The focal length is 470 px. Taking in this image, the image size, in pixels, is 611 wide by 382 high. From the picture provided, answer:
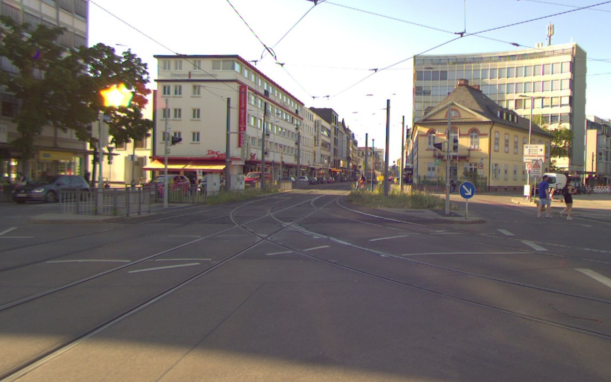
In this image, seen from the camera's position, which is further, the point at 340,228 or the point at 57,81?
the point at 57,81

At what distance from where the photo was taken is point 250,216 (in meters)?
17.3

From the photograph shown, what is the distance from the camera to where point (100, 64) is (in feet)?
127

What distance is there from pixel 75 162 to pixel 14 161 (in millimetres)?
5620

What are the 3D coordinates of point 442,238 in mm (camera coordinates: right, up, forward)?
(3420, -1139, 11562)

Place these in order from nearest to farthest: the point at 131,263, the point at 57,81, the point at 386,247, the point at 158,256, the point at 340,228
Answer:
the point at 131,263, the point at 158,256, the point at 386,247, the point at 340,228, the point at 57,81

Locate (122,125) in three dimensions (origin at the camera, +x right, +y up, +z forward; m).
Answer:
(-14.04, 4.92, 38.51)

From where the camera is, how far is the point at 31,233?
12.3 metres

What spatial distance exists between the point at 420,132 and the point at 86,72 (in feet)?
136

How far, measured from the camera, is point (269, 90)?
7471cm

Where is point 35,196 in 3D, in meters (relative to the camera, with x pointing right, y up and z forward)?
(-13.21, -0.26, 25.07)

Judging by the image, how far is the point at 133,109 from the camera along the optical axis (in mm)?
39381

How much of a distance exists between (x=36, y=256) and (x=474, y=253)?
26.8 ft

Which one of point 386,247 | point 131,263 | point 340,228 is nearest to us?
point 131,263

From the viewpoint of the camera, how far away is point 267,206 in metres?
23.0

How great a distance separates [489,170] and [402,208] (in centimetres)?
4229

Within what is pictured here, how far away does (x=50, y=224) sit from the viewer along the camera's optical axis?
14.0 m

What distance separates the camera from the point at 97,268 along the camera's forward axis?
26.3 ft

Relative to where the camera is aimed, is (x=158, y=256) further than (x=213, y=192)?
No

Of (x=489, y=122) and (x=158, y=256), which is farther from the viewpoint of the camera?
(x=489, y=122)

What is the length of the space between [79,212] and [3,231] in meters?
5.26

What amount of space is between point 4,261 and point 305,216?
10.5 metres

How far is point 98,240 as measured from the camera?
11.2 meters
